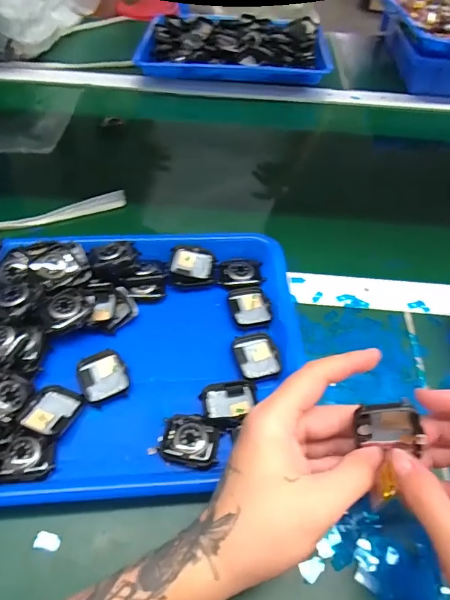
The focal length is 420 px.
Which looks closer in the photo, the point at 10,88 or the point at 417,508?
the point at 417,508

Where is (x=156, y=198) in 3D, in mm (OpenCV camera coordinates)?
(-172, -253, 1036)

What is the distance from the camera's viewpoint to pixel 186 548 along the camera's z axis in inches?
8.57

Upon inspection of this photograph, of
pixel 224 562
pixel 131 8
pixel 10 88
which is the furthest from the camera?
pixel 131 8

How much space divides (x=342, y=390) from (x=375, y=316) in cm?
9.2

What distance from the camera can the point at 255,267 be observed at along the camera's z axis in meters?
0.43

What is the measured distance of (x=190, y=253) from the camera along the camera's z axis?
426mm

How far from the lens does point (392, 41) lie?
0.81 metres

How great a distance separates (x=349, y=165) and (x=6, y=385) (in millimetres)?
872

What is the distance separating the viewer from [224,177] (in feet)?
3.35

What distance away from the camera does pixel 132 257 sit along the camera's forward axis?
1.311ft

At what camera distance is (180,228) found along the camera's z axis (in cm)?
107.7

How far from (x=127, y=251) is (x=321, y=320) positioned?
201 mm

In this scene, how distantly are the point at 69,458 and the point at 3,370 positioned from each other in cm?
8.8

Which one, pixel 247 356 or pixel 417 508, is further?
pixel 247 356

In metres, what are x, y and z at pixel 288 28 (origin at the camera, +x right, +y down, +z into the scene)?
(0.112, -0.477, 0.728)

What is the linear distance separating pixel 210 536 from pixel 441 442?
0.493ft

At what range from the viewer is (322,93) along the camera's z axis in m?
0.69

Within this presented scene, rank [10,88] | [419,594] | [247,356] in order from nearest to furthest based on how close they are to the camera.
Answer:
[419,594]
[247,356]
[10,88]

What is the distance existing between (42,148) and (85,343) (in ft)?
2.04

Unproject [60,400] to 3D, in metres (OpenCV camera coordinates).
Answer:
(-0.134, 0.081, 0.337)

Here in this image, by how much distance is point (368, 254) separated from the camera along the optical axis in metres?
1.02

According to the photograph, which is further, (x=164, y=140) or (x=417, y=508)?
(x=164, y=140)
